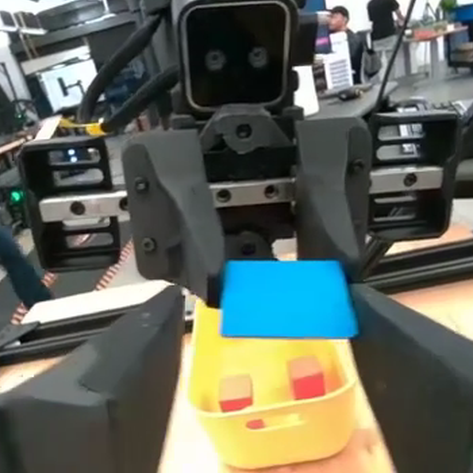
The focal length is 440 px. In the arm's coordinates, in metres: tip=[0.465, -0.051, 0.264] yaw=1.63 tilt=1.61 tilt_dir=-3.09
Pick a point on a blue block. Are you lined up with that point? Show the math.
Blue block: at (285, 300)
Where the gripper would land if lowered straight down: (261, 311)
Gap right in the picture ~ 0.006 m
Gap up in the picture ~ -0.008 m (measured parallel to the ground, though from here the point appears above the landing spot)
Picture right, in the arm's axes = (cos(yaw), sin(yaw)) = (cos(1.63), sin(1.63)) = (-0.059, 0.998)
Picture up, in the arm's axes = (-sin(yaw), cos(yaw)) = (-0.998, -0.059)
Move = gap right * picture right + gap up * picture up = 0.006 * (-0.059, 0.998) + (-0.008) * (-0.998, -0.059) = (0.008, 0.006) m
Target = tip + move = (0.465, -0.051) + (0.008, 0.006) = (0.473, -0.045) m
Length of the move = sqrt(0.008**2 + 0.006**2) = 0.010 m
Lined up (within 0.02 m)? 0.010 < 0.02, so yes
